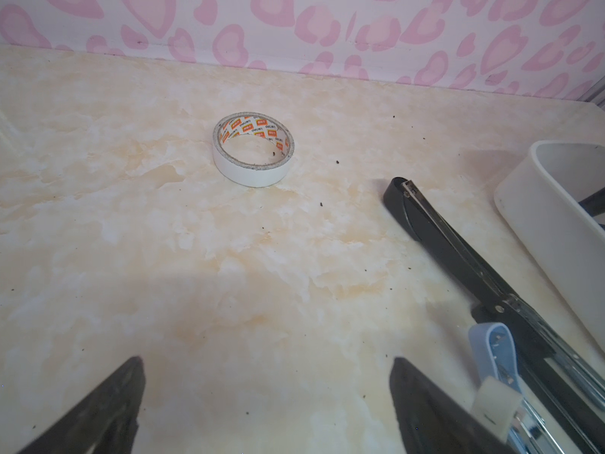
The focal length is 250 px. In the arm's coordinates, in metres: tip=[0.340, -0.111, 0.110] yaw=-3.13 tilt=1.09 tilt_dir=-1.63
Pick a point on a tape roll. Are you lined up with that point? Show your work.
Tape roll: pixel (252, 150)
Where the gripper would land if lowered vertically: (240, 395)
Offset right in the image: about 0.003 m
Offset up in the image: about 0.236 m
Image right, in the arm's axes = (cos(yaw), sin(yaw)) = (cos(-3.13), sin(-3.13)) = (-1.000, -0.012)
Image up, in the arm's axes = (-sin(yaw), cos(yaw)) = (0.012, -1.000)
Move = offset right * image right + offset up * image up = 0.003 * (-1.000, -0.012) + 0.236 * (0.012, -1.000) = (0.000, -0.236) m
Goal = tip + move = (0.340, -0.111) + (0.000, -0.236) = (0.340, -0.347) m
Distance to move = sqrt(0.000^2 + (-0.236)^2) = 0.236 m
Lined up (within 0.02 m)? 0.236 >= 0.02, so no
